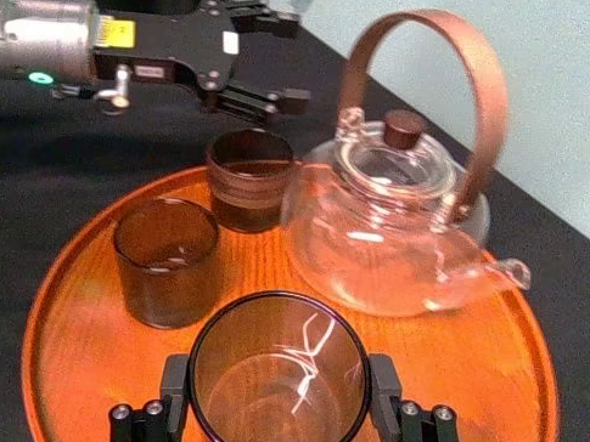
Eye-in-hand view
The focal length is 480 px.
Operator: The surface at 365,398 is how far from the surface at 482,261? Measure in cm.
Robot: About 23.6 cm apart.
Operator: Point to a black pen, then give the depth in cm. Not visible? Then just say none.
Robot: none
Operator: Point to the tray, then give the depth in cm. Not visible? Then just say none.
Robot: 63,367, 28.0 cm
Operator: Which one is deeper in the image, the surface at 209,312 or the surface at 229,373?
Robot: Probably the surface at 209,312.
